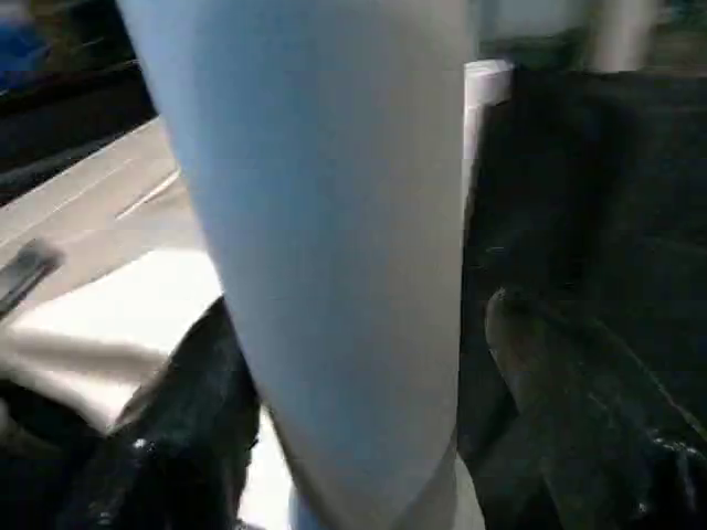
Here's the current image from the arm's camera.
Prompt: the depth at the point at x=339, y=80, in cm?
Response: 5.2 centimetres

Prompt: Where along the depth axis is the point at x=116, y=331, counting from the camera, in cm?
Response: 24.1 centimetres

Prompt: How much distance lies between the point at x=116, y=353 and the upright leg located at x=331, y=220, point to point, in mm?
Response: 214 millimetres

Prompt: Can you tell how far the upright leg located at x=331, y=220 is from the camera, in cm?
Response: 5.8 centimetres

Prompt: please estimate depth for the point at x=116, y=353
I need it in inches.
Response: 8.9 inches

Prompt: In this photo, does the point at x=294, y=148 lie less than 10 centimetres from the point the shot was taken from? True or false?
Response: True

